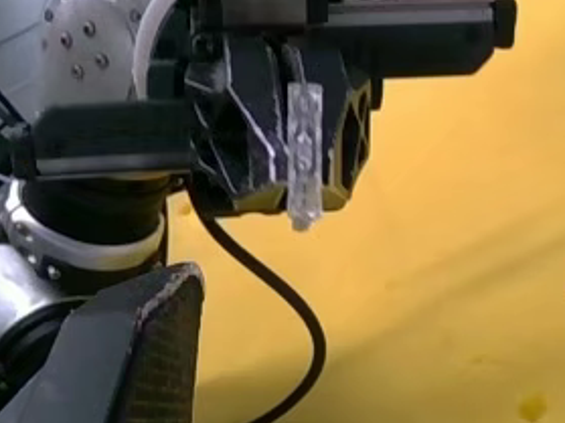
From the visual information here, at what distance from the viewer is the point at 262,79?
0.523 feet

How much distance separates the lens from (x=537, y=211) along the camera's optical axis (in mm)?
381

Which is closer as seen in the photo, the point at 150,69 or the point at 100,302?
the point at 100,302

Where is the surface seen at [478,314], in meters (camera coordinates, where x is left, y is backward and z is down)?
(-0.089, -0.354, 0.047)

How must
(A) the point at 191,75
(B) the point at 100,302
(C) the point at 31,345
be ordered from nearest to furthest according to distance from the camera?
1. (B) the point at 100,302
2. (A) the point at 191,75
3. (C) the point at 31,345

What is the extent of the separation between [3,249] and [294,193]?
0.238 metres

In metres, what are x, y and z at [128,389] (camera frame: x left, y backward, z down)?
(0.013, -0.069, 0.015)

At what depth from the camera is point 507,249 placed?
373mm

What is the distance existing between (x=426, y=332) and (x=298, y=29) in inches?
8.57

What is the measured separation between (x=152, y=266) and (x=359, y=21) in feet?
0.670

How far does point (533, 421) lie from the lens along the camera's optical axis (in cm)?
30.5

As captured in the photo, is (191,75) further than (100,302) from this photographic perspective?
Yes

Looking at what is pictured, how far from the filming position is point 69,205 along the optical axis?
1.047 ft

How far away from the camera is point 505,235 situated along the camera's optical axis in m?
0.380

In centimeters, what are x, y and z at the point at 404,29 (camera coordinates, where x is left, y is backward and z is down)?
(-2.7, -17.8, -4.1)

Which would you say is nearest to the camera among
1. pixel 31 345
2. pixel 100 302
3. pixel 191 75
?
pixel 100 302

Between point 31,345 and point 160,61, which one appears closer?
point 160,61

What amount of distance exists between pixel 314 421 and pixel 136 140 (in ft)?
0.707

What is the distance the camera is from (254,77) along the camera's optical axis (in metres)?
0.160

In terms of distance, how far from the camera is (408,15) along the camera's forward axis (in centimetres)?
17.9

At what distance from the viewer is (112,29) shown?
271 mm

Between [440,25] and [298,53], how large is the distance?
0.114ft

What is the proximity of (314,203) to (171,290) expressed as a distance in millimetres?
62
